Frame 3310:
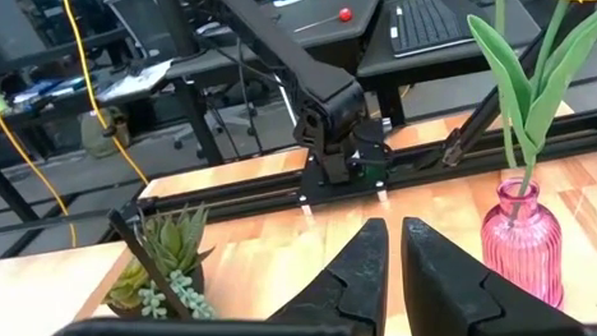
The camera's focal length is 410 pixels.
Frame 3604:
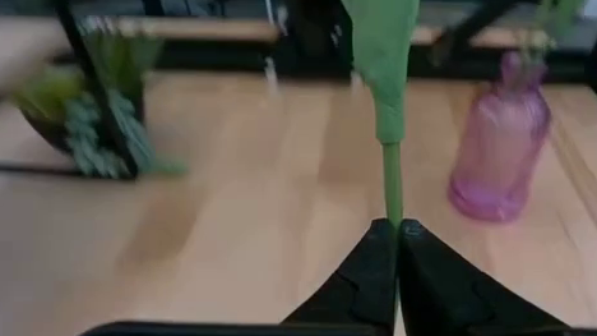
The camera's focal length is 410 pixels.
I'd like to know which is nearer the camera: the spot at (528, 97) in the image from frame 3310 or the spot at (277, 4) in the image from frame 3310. spot at (528, 97) in the image from frame 3310
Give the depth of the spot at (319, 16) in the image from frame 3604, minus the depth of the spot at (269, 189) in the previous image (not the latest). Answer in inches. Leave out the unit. -6.1
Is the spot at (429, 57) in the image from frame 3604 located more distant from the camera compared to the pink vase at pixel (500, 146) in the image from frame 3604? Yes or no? Yes
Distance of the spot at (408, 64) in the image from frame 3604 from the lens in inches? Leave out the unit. 20.2
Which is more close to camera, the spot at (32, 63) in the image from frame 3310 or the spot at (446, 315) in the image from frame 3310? spot at (446, 315) in the image from frame 3310
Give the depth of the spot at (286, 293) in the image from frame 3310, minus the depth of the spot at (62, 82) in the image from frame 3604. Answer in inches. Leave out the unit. 3.3
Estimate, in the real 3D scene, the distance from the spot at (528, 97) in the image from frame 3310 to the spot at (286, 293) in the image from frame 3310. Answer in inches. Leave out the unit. 13.3
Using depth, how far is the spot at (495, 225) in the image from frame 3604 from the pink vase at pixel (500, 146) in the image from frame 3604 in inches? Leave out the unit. 2.9
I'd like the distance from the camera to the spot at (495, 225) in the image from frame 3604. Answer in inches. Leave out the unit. 12.9
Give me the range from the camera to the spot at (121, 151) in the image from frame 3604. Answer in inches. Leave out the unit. 14.9
